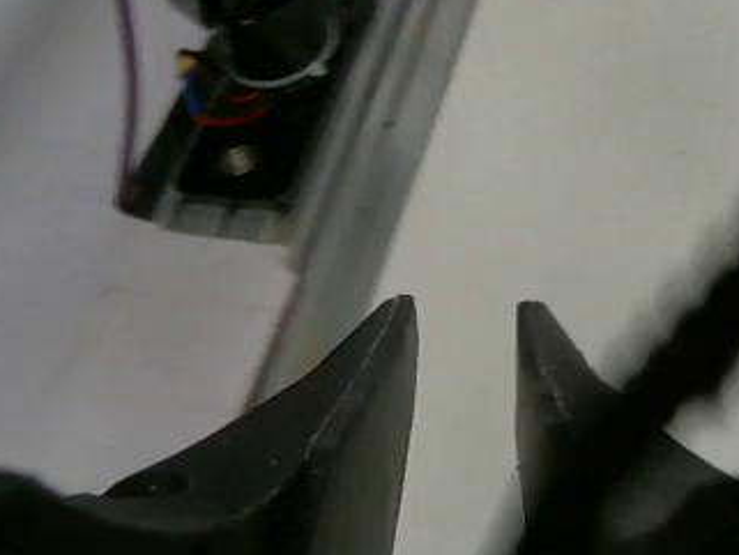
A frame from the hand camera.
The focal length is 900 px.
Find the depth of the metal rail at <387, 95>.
about 51.0 cm
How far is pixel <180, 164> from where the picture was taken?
about 51.9 cm
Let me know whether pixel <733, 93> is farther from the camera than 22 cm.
yes
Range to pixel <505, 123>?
about 47.4 cm
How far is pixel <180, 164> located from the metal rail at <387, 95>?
about 12.1 cm
